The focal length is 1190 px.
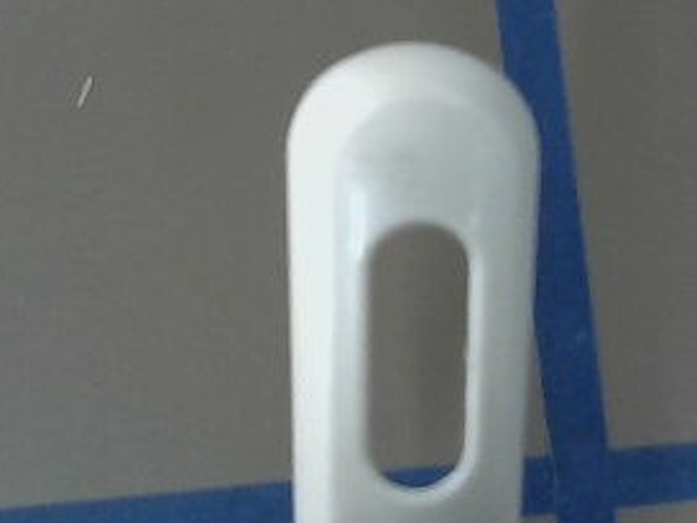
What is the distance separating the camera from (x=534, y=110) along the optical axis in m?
0.200

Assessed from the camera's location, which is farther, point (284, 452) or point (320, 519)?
point (284, 452)

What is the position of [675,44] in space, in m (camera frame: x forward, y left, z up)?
(0.200, -0.055, 0.037)

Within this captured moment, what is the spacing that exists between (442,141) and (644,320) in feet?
0.274

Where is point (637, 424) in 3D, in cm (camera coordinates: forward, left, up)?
(20.3, -4.8, -2.7)

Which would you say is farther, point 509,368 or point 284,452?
point 284,452

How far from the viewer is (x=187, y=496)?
203mm

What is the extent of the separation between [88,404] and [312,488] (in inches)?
2.88

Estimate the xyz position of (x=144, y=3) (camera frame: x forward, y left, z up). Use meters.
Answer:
(0.199, 0.035, 0.044)

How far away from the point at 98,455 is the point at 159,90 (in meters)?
0.063

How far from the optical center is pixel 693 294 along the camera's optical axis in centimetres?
20.2

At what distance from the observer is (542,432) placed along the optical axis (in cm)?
20.3

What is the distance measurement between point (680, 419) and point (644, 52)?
0.203 feet

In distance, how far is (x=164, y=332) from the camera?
0.662ft

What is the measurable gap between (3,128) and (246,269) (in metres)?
0.048

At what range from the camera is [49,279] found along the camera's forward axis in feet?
0.660

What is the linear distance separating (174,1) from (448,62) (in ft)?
0.241

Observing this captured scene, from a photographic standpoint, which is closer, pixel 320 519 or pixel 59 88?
pixel 320 519

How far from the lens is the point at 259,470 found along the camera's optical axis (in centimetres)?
20.3

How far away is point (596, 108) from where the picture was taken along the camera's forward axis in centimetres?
20.0

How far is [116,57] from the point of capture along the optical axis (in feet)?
0.654
